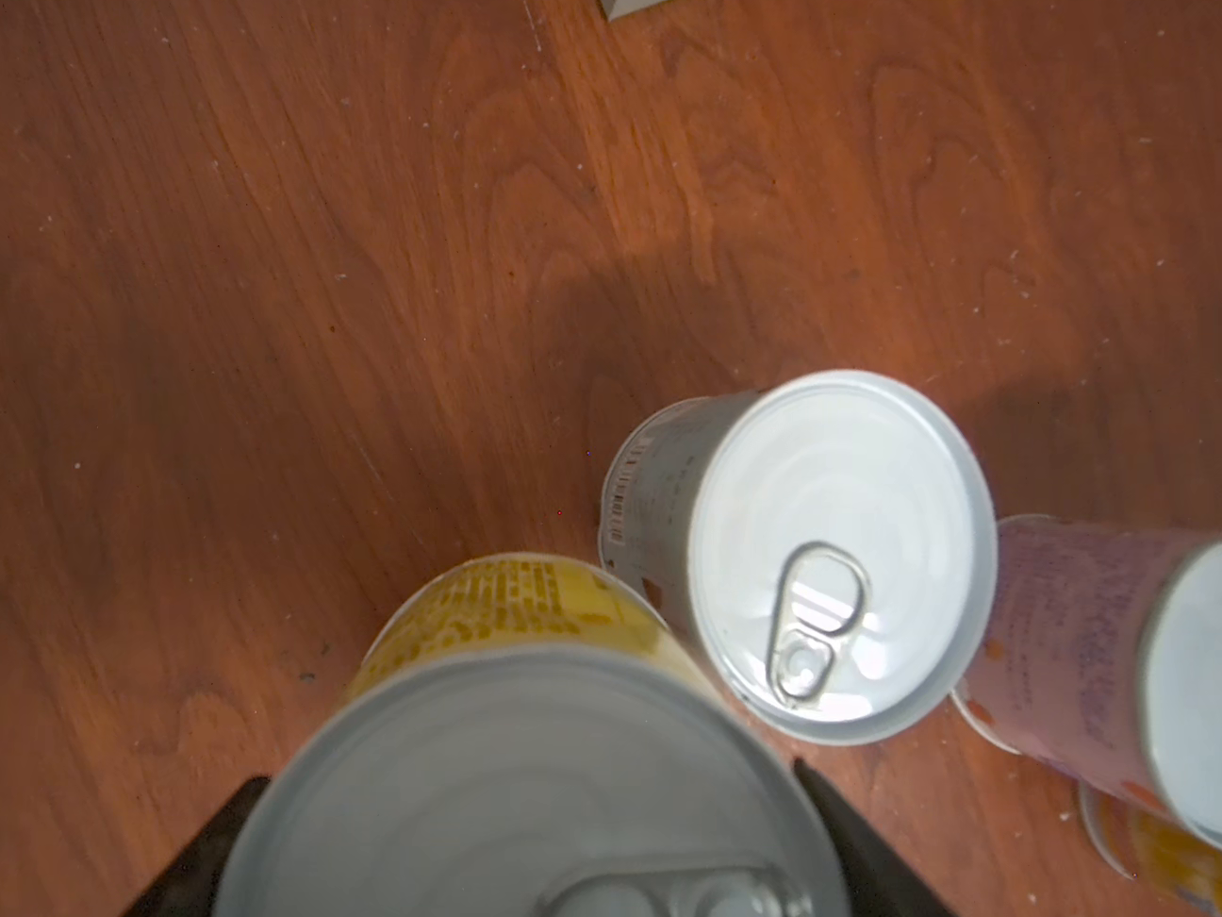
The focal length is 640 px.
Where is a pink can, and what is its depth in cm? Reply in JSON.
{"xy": [1176, 669], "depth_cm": 15.4}
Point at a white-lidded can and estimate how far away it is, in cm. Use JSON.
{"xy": [799, 524], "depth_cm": 13.7}
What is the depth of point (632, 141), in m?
0.197
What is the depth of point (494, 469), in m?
0.186
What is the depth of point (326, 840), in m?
0.071
